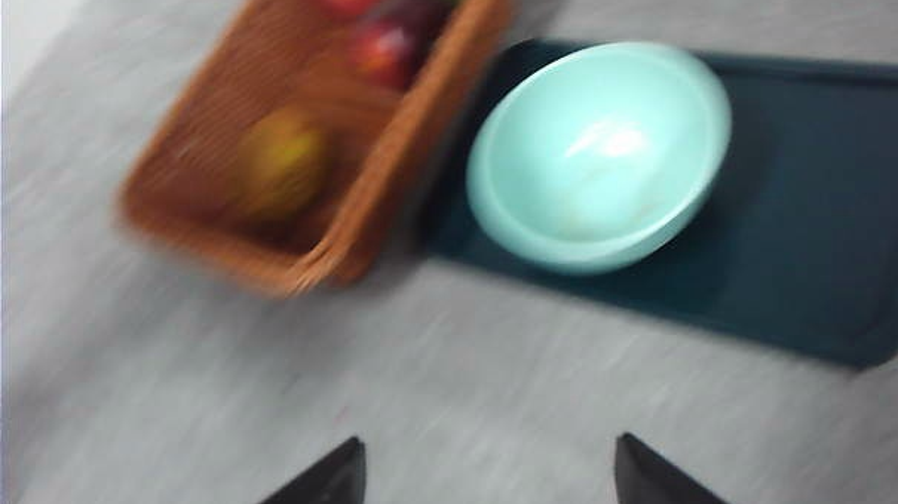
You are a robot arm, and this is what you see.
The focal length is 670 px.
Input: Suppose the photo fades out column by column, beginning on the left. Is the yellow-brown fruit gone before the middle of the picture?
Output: yes
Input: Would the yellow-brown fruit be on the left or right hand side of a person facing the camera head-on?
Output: right
